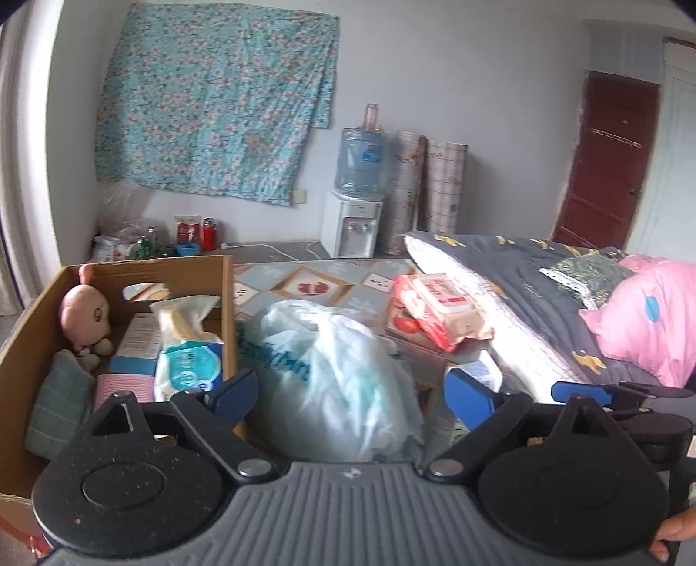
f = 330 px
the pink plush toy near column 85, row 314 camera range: 33.0 cm
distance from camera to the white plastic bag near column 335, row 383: 29.3 cm
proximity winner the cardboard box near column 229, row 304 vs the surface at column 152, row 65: the cardboard box near column 229, row 304
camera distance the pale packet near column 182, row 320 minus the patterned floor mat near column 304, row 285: -22.7 cm
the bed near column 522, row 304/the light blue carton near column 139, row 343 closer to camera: the light blue carton
